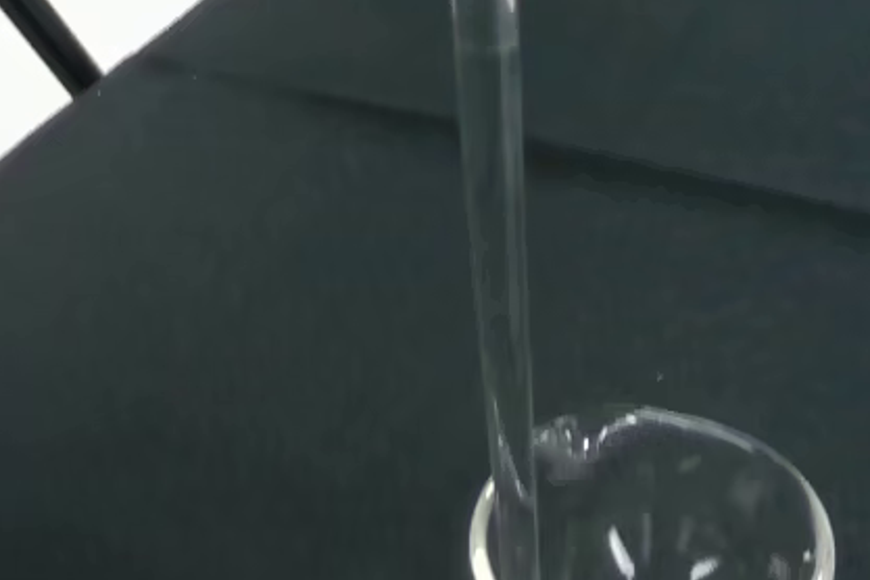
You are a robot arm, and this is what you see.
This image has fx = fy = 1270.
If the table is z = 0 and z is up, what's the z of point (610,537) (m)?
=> 0.065 m
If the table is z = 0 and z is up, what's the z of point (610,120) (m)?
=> 0.000 m
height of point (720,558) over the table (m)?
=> 0.069 m
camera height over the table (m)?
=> 0.296 m
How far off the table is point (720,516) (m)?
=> 0.078 m
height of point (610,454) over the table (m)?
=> 0.085 m
